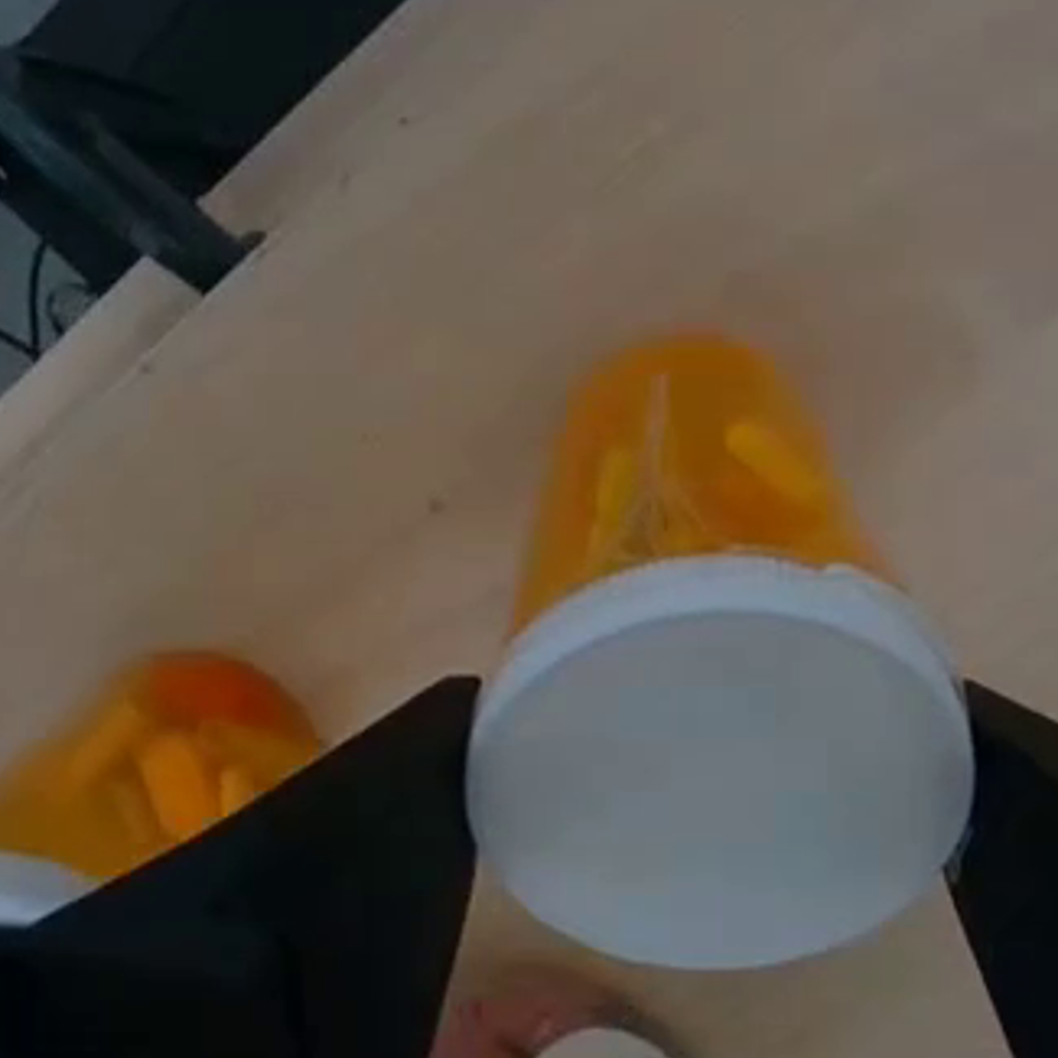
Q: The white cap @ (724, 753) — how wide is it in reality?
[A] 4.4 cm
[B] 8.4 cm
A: A
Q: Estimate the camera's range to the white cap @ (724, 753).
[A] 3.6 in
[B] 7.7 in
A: A
